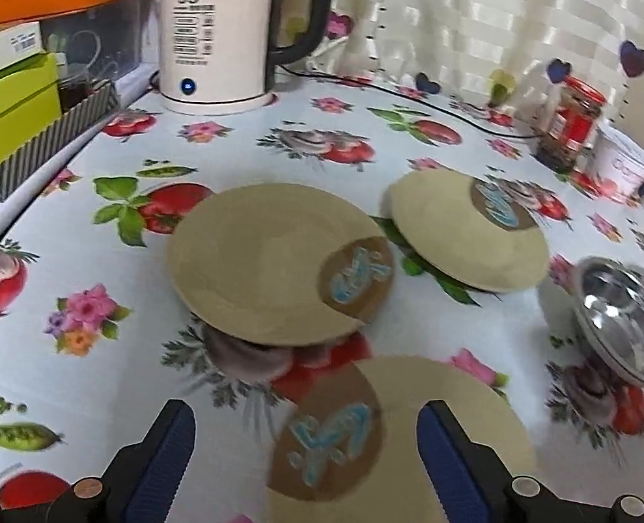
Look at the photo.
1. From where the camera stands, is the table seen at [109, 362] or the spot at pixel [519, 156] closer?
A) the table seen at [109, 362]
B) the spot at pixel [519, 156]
A) the table seen at [109, 362]
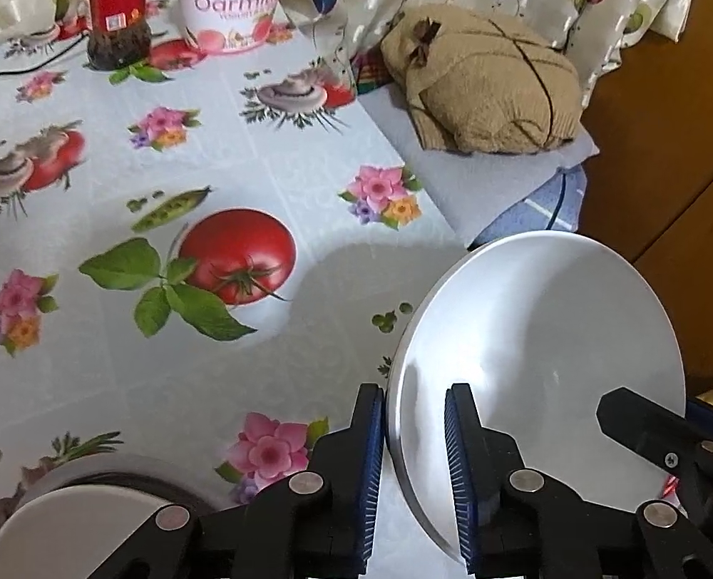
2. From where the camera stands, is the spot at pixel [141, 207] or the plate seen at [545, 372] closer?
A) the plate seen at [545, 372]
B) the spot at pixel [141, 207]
A) the plate seen at [545, 372]
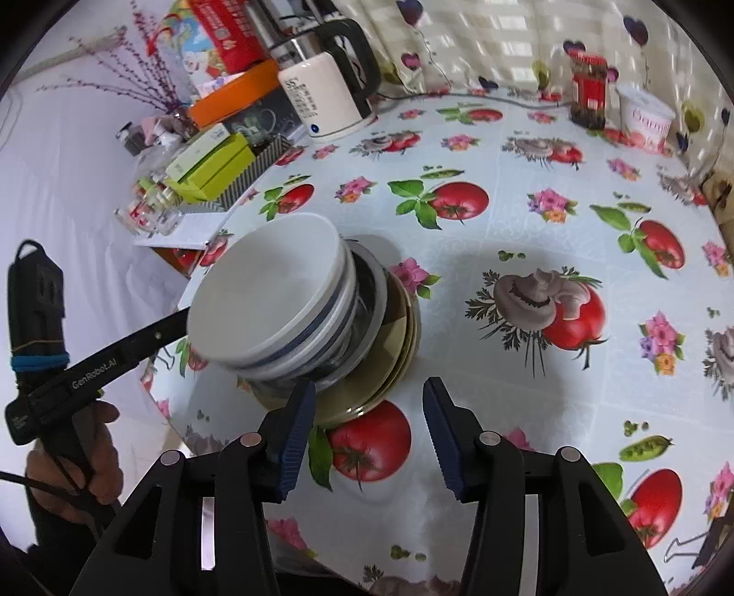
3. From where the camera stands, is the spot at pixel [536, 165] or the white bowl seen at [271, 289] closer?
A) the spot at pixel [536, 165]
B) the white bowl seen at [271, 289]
B) the white bowl seen at [271, 289]
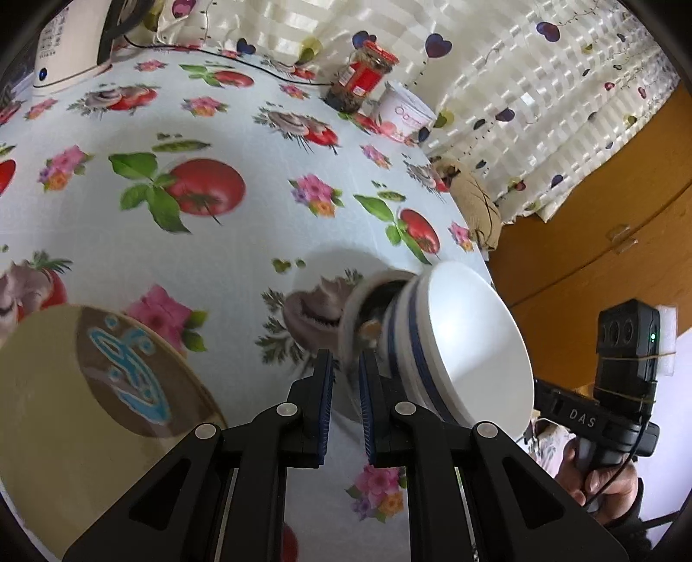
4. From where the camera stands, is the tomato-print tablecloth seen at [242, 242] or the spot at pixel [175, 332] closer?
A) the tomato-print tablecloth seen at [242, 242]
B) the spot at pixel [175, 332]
B) the spot at pixel [175, 332]
